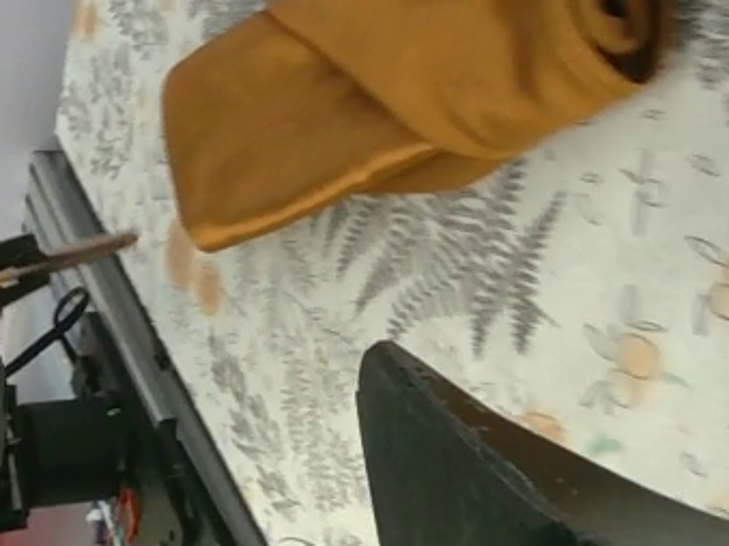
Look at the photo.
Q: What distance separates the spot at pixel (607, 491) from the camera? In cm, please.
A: The spot at pixel (607, 491) sits about 9.2 centimeters away.
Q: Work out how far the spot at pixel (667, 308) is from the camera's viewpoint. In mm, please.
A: Somewhere near 245 millimeters.
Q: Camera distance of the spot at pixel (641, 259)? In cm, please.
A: 25.0 centimeters.
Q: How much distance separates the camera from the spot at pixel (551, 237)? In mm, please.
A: Looks like 275 millimeters.
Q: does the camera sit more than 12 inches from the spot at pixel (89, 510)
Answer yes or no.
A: yes
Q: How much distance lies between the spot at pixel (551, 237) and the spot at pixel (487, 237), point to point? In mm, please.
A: 27 millimeters
